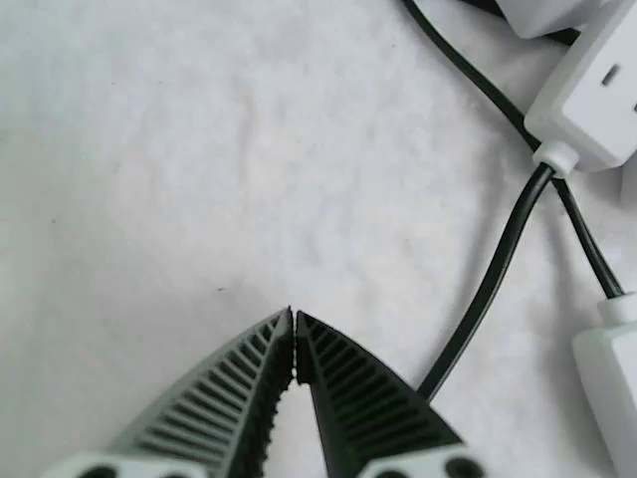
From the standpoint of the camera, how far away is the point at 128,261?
0.130m

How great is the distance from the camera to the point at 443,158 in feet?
0.434

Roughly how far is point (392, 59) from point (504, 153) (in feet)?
0.141

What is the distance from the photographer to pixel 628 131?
0.120 m

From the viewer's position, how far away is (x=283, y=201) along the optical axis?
131 millimetres

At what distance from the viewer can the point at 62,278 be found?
129 mm

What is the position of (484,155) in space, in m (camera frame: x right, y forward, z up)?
(0.051, 0.133, 0.023)

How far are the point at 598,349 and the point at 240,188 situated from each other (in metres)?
0.107

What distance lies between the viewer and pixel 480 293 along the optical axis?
0.419ft

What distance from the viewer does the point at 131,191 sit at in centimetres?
13.2

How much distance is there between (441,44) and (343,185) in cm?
5.1

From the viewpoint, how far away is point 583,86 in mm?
118

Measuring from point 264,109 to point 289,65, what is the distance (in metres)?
0.015

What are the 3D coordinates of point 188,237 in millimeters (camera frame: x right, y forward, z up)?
(-34, 130, -1)

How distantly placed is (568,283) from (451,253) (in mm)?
34

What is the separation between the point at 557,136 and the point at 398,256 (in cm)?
5.4

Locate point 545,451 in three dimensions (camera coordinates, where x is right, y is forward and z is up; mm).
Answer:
(66, 126, -61)

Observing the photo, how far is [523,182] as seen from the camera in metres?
0.133
